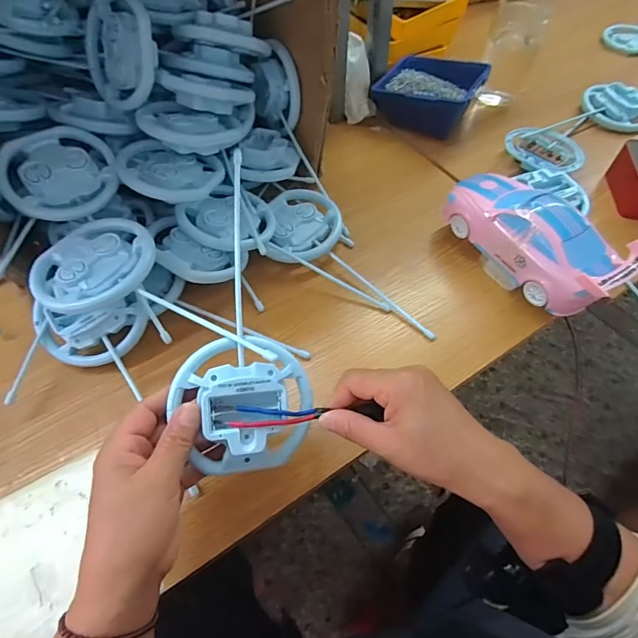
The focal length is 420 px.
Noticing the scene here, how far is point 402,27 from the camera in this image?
631mm

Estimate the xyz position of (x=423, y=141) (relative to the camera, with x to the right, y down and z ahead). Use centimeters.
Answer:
(15.8, -26.4, 62.3)

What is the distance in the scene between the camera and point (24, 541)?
33.9cm

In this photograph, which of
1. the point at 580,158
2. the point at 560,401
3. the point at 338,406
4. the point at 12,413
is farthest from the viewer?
the point at 560,401

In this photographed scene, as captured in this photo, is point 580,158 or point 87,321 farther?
point 580,158

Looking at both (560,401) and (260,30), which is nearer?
(260,30)

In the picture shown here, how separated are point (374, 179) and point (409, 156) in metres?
0.061

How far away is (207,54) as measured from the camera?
0.464 meters

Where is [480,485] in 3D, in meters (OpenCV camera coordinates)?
(0.101, 0.104, 0.259)

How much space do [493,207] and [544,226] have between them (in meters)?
0.056

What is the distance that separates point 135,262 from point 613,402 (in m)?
1.252

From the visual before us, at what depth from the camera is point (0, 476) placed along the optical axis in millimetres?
373

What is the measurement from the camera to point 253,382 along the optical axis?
0.305m

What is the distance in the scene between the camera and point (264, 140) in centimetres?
52.6

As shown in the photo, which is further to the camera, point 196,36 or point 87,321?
point 196,36

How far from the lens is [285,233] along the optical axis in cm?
48.3

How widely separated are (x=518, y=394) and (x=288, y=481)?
978 millimetres

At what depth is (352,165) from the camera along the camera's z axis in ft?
2.019

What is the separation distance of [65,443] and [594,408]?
1231mm

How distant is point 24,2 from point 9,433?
1.307 feet

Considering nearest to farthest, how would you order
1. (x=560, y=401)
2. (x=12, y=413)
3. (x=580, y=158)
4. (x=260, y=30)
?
(x=12, y=413) → (x=260, y=30) → (x=580, y=158) → (x=560, y=401)

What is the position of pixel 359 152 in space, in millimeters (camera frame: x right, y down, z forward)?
(62, -246, 620)

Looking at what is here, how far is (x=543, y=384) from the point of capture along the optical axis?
1.159 meters
